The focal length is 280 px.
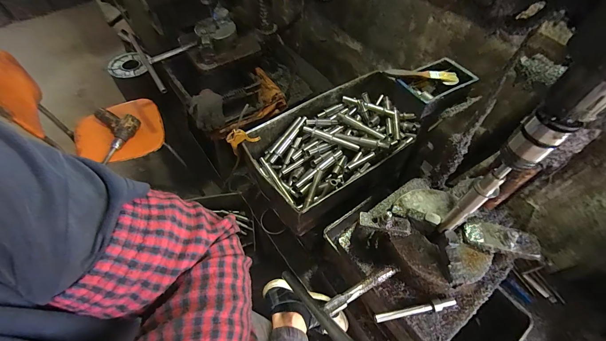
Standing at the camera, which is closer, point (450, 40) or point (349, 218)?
point (349, 218)

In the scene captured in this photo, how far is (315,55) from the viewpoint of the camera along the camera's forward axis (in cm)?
225.5

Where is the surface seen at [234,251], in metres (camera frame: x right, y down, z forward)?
(-0.066, 0.078, 0.276)

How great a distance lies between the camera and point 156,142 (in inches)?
50.53

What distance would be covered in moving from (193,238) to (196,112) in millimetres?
1006

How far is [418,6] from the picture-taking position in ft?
4.39

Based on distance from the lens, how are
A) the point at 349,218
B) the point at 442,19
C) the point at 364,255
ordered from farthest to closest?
1. the point at 442,19
2. the point at 349,218
3. the point at 364,255

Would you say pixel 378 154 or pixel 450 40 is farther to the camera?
pixel 450 40

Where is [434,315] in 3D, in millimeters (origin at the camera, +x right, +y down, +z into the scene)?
(249, 272, 533)

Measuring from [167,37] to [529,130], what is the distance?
6.328ft

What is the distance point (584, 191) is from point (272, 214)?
1241 millimetres

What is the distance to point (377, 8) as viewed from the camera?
5.051 ft

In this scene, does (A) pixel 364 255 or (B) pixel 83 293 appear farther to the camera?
(A) pixel 364 255

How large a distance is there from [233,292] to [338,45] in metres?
1.95

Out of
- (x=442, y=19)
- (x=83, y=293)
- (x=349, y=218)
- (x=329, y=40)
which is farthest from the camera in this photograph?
(x=329, y=40)

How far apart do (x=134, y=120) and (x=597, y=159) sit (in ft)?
6.05

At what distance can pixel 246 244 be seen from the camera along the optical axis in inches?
55.94

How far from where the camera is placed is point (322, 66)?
236.2 cm

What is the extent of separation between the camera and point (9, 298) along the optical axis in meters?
0.16

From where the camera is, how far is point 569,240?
48.42 inches

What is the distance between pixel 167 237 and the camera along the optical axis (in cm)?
22.5

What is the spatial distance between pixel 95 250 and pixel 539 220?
1.71m

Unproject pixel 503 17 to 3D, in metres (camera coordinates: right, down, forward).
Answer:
(0.237, -0.181, 0.335)
